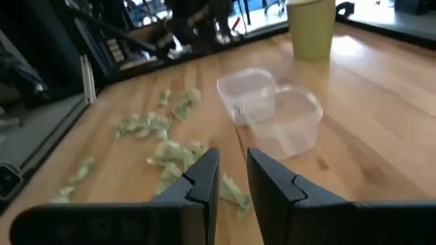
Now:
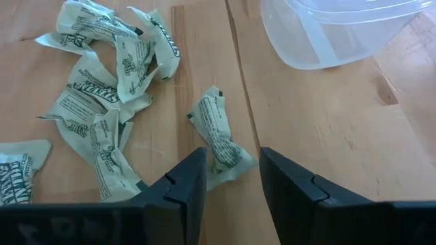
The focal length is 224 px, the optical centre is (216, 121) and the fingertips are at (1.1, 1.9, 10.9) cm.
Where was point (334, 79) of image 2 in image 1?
[295, 162]
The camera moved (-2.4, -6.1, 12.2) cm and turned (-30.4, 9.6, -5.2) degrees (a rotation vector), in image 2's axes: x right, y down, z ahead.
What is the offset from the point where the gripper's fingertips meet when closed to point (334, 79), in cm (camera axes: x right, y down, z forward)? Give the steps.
Match in image 1: (295, 162)
Lens distortion: small
Without the rotation = (295, 162) rotated by (30.4, -9.6, 5.2) degrees = (258, 46)
Shift in x = 258 − 334 = -76 px
Pixels from centre = 258 − 216 = 42 px
Depth = (focal length × move right − pixels from centre × move ahead) ÷ shift = (224 × (-2.4) − 42 × 12.2) ÷ (-76) = (-537.6 − 512.4) ÷ (-76) = -1050 ÷ (-76) = 13.8 cm
Right of the camera = (x − centre x) × depth ÷ focal length = (334 − 216) × 13.8 ÷ 224 = 7.3 cm
Down from the camera = (y − centre y) × depth ÷ focal length = (79 − 121) × 13.8 ÷ 224 = -2.6 cm
From the fingertips = (right, down, depth) − fingertips = (7.3, -2.6, 13.8) − (1.1, 1.9, 10.9) = (6.2, -4.5, 2.9) cm
Between the fingers? no
